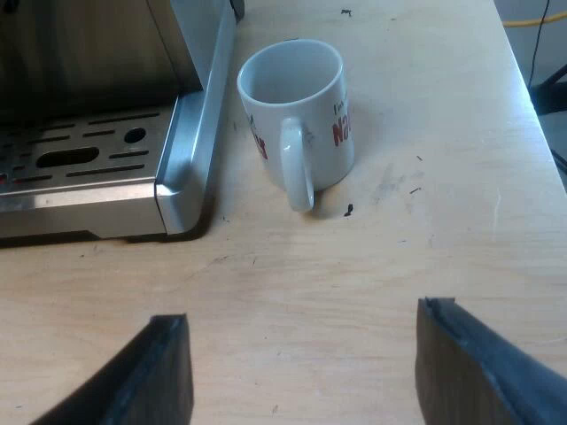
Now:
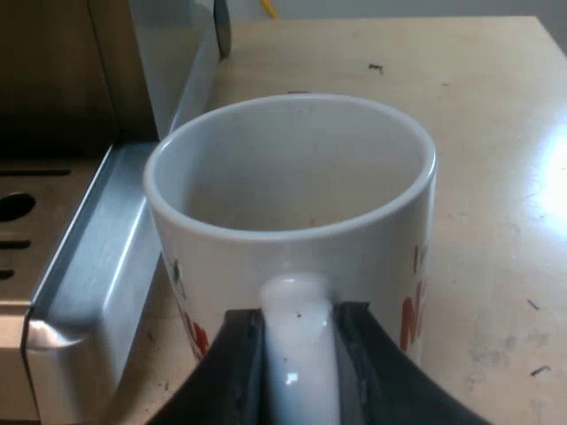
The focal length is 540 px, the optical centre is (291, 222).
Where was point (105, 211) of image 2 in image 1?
[180, 132]
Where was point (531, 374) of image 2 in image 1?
[410, 193]
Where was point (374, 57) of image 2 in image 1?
[347, 2]
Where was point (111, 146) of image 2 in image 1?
[177, 97]
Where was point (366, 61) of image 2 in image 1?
[340, 8]
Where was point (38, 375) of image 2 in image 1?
[163, 209]
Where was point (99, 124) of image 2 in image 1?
[169, 84]
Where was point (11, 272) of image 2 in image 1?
[143, 165]
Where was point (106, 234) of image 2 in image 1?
[183, 143]
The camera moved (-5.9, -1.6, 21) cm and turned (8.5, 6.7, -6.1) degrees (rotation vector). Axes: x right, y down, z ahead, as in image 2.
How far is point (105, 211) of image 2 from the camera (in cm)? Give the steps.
In image 1: (180, 132)
Lens distortion: small
Without the rotation = (180, 132) rotated by (-8.5, -6.7, 6.1) degrees = (121, 197)
Disparity in x = 121 − 105 = 16 px
Pixels from centre = 121 − 291 = -170 px
Depth = (focal length × move right − pixels from centre × move ahead) ÷ disparity = (540 × (-5.9) − (-170) × 21) ÷ 16 = (-3186 − (-3570)) ÷ 16 = 384 ÷ 16 = 24.0 cm
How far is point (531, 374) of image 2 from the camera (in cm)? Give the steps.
In image 1: (410, 193)
Lens distortion: small
Without the rotation = (410, 193) rotated by (-8.5, -6.7, 6.1) degrees = (344, 282)
Disparity in x = 344 − 531 = -187 px
Pixels from centre = 344 − 291 = 53 px
Depth = (focal length × move right − pixels from centre × move ahead) ÷ disparity = (540 × (-5.9) − 53 × 21) ÷ (-187) = (-3186 − 1113) ÷ (-187) = -4299 ÷ (-187) = 23.0 cm
